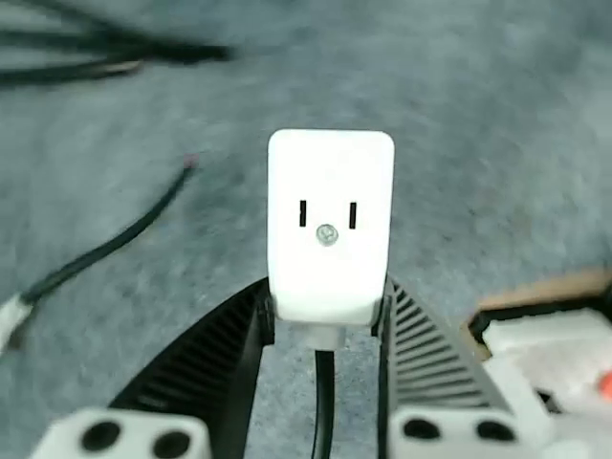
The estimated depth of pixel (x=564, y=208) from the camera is 18.6 centimetres.
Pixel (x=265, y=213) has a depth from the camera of 18.3 centimetres.
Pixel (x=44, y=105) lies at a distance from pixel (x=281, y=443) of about 21.0 centimetres.
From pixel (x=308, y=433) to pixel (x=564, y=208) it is 17.8 centimetres.
